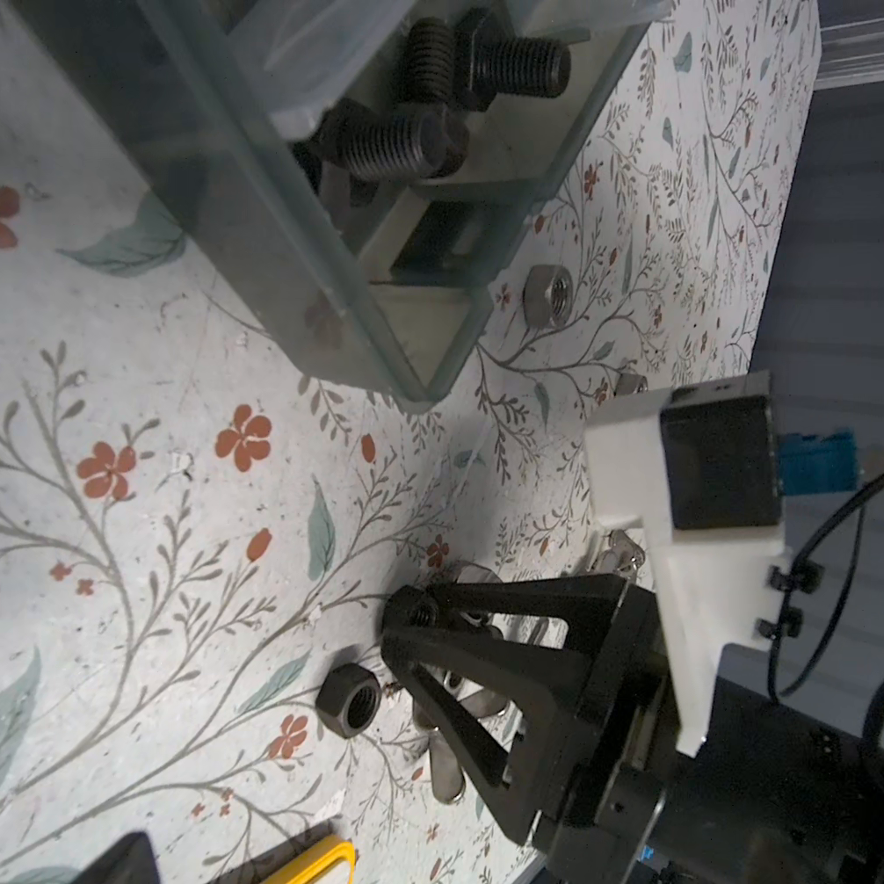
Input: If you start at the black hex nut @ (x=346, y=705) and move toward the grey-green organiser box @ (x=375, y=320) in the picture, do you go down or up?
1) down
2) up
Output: 2
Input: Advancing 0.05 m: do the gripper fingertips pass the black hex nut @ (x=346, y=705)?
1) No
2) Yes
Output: 1
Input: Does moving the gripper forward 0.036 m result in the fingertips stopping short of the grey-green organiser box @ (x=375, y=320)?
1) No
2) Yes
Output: 2
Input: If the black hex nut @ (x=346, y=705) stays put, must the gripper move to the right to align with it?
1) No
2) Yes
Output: 1
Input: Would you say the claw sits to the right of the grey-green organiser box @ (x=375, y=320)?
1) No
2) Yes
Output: 2
